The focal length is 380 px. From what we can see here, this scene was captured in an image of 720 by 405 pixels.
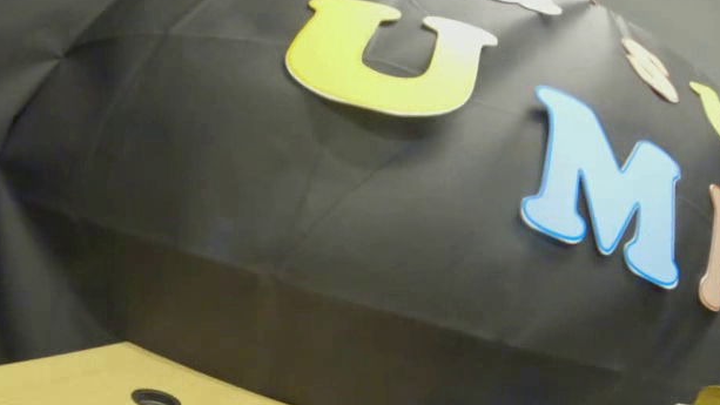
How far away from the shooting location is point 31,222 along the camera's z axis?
0.457m

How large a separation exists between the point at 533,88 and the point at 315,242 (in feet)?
1.675

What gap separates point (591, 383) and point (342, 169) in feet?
1.837

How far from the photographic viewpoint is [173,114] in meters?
0.542

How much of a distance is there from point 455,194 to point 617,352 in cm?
41.7

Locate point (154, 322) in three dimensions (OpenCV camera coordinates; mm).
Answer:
(-310, 189, 473)

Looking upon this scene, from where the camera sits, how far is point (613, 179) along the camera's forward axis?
572mm

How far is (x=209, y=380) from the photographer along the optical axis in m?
0.448

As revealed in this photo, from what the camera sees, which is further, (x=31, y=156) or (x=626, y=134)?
(x=626, y=134)

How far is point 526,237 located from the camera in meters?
0.528

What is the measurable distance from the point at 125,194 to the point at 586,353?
78.6cm

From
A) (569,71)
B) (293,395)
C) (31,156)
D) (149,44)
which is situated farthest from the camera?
(569,71)

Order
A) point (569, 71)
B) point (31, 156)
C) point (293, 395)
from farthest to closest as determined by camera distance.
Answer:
point (569, 71) → point (31, 156) → point (293, 395)

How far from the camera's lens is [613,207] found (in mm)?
553

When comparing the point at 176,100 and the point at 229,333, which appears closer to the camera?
the point at 229,333

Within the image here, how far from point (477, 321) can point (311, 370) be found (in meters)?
0.249

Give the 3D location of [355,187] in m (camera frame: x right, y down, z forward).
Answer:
(-0.006, -0.025, 0.531)

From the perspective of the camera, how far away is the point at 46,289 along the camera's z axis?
0.436 m

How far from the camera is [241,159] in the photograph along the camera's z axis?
20.88 inches

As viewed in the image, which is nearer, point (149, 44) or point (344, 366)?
point (344, 366)

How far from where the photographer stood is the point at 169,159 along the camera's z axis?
0.521m

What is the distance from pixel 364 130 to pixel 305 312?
1.024ft

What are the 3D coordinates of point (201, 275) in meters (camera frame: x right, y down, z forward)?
(-0.223, 0.108, 0.483)
